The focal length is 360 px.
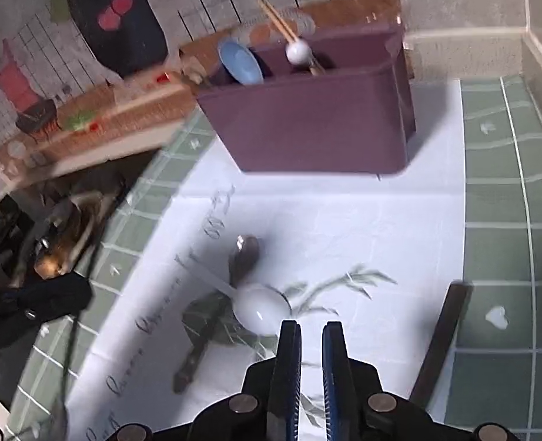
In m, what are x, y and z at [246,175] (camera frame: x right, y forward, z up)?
(-0.027, 0.381, 0.047)

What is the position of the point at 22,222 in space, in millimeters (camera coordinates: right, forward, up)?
(-558, 670, 4)

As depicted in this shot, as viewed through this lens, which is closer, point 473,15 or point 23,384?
point 23,384

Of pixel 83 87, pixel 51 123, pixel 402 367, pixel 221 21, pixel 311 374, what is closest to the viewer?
pixel 402 367

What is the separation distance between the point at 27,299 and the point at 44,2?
1.921ft

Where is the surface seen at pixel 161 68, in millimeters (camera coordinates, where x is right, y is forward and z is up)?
(-175, 516, 237)

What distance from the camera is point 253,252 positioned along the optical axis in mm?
302

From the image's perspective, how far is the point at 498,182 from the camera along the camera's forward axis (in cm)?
24.5

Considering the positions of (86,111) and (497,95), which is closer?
(497,95)

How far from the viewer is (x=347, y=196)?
30.2 centimetres

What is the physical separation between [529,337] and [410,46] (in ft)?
1.116

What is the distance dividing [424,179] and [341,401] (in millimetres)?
244

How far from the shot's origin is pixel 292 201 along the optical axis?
12.78 inches

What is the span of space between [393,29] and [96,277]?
0.376 meters

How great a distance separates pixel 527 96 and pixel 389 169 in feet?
0.572

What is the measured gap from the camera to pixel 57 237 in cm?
41.3

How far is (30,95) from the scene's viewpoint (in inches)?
25.51

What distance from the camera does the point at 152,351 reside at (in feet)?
0.891

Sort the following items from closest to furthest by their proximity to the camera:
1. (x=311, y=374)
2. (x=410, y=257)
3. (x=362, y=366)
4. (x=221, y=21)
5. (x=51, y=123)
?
1. (x=362, y=366)
2. (x=311, y=374)
3. (x=410, y=257)
4. (x=221, y=21)
5. (x=51, y=123)

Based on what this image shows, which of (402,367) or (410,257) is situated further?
(410,257)

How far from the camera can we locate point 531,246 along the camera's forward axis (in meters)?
0.197

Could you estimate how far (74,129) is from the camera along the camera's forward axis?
68.4cm

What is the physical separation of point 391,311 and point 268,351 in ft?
0.282
